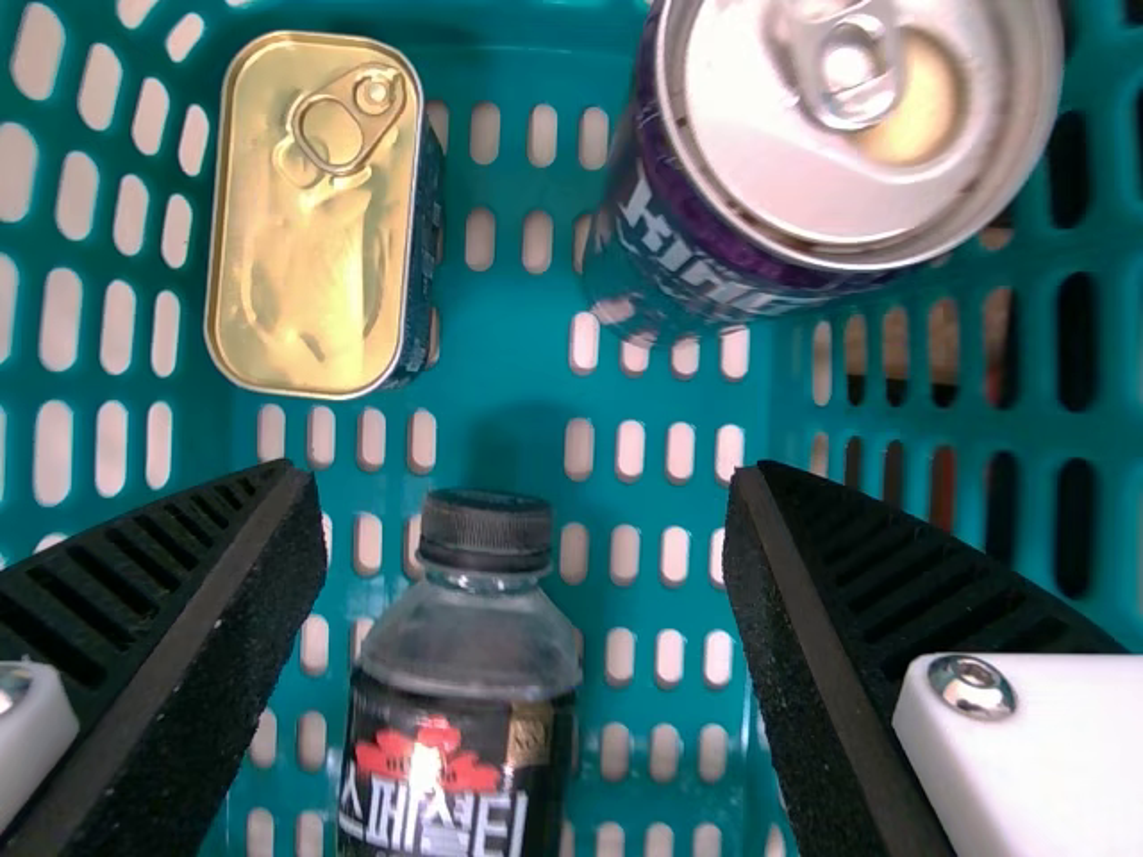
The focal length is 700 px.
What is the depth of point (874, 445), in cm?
18.8
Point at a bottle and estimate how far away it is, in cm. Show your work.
Pixel: (461, 716)
Edge pixels: (353, 668), (577, 690)
Size in the image = √((577 - 353)² + (690 - 668)²) = 225 px
True size ≈ 6.2 cm
Depth = focal length × true size / size in the image = 700 × 6.2 / 225 = 19.3 cm
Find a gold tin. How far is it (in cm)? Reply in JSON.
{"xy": [308, 215], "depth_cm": 19.5}
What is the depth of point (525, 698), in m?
0.186
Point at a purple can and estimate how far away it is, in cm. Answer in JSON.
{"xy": [715, 234], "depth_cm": 10.1}
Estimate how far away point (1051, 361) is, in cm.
13.1
